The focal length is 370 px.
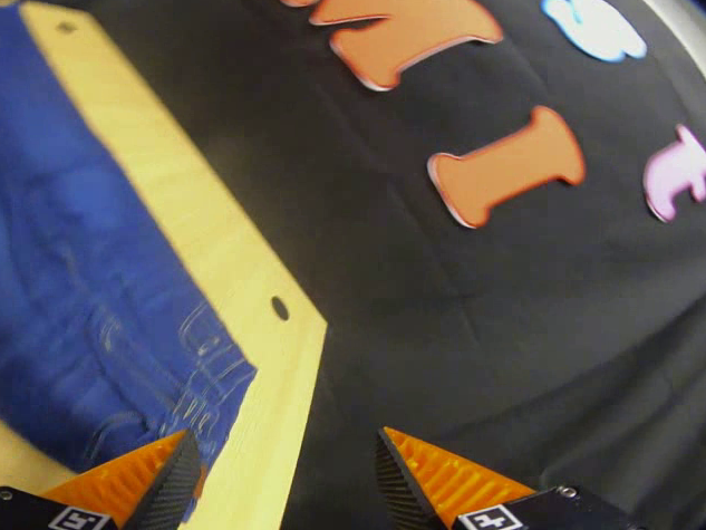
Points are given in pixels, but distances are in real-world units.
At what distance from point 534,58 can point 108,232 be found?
28.69 inches

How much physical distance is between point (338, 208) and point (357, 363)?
13.61 inches

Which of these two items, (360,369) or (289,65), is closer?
(289,65)

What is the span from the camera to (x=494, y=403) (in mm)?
676

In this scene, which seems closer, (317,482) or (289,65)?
(289,65)

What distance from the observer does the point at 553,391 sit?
648mm

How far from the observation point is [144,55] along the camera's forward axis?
18.81 inches

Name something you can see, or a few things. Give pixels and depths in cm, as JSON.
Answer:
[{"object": "jeans", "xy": [12, 238], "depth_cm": 18.9}]

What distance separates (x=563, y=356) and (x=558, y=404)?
0.417 ft

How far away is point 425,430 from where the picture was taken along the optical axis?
69.5 centimetres

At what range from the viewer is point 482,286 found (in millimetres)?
637

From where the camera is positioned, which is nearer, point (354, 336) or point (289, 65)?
point (289, 65)

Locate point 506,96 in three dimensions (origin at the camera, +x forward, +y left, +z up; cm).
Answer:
(50.7, -27.8, 32.0)

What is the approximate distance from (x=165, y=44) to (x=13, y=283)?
0.57 metres

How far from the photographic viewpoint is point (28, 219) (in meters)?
0.21

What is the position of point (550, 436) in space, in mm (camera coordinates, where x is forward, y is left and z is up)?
(646, -485, -429)

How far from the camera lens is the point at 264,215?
0.61 meters

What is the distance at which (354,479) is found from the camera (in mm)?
673
